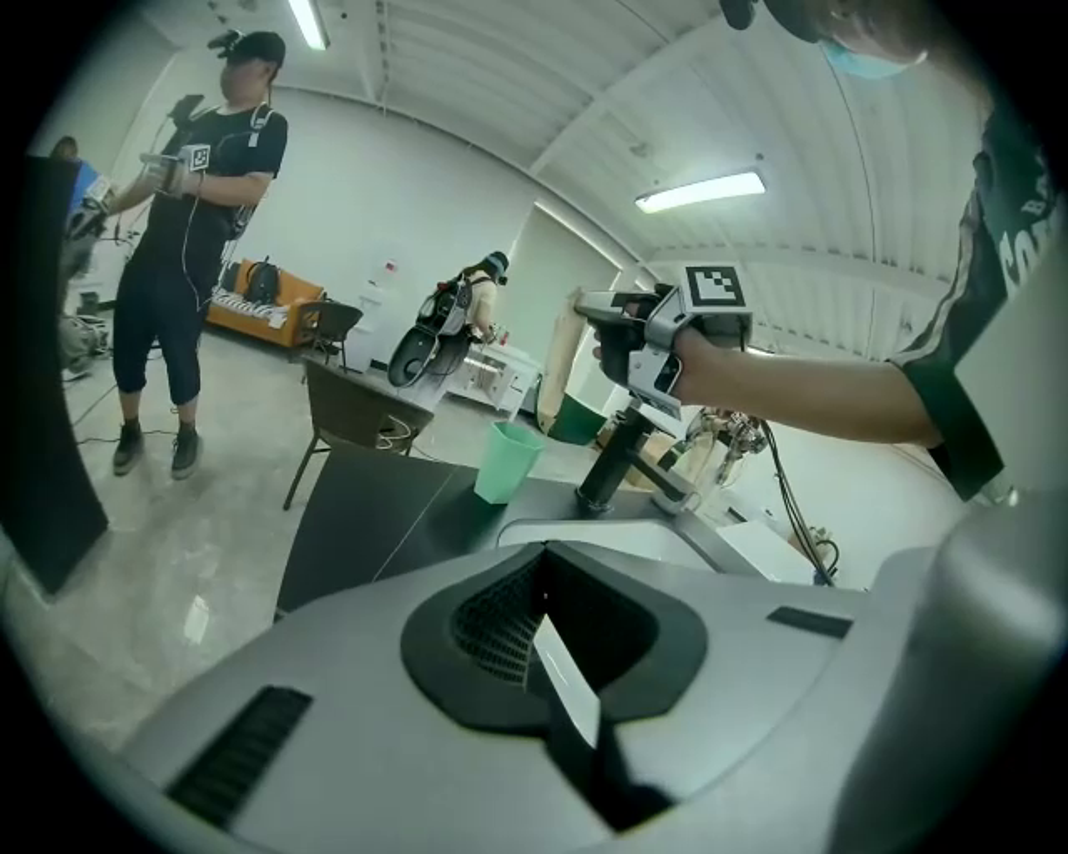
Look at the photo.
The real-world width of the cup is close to 6 centimeters.
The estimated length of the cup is 11 centimeters.
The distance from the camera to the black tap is 40 centimeters.
